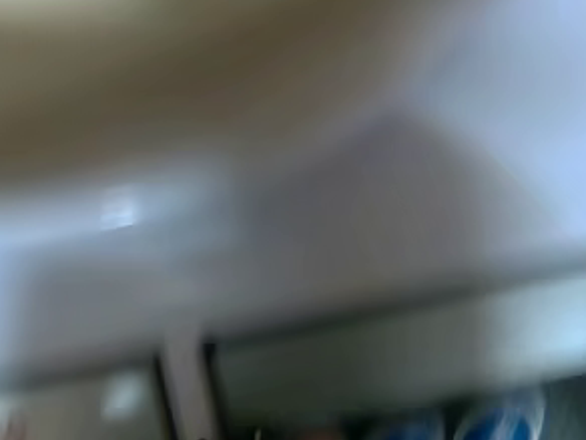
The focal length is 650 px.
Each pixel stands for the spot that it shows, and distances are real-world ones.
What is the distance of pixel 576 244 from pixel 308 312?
0.129 feet

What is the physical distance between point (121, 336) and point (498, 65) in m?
0.069

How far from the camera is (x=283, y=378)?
3.69 inches

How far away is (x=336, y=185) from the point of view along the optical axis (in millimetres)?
99

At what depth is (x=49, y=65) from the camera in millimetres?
103

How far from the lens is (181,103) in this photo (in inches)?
3.97

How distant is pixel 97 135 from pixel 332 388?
5.2 centimetres

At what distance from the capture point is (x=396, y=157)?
10.0 centimetres

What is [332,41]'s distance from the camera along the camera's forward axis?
0.337 ft

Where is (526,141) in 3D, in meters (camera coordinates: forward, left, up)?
(0.099, -0.034, 0.011)

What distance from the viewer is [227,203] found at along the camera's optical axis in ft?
0.320

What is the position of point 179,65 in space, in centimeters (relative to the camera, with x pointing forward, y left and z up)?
(10.3, 1.8, 2.4)

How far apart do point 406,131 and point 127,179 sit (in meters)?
0.043

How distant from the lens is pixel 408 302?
9.5 cm

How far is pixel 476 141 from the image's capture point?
0.100 metres

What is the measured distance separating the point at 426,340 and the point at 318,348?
16 mm

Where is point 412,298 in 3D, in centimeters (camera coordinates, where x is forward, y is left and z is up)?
(9.5, -1.7, -1.1)

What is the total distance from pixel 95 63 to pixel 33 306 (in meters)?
0.040
